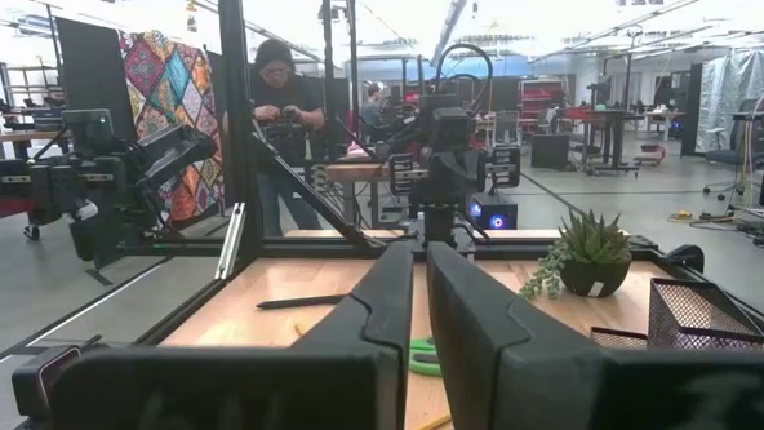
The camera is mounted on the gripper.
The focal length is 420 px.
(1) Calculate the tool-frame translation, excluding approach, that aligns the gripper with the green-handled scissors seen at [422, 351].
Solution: 0.035 meters to the right, 0.266 meters down
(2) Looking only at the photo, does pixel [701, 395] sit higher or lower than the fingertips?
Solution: lower
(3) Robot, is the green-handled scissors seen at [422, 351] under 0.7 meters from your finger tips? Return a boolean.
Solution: true
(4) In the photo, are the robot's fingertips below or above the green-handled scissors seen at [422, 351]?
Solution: above
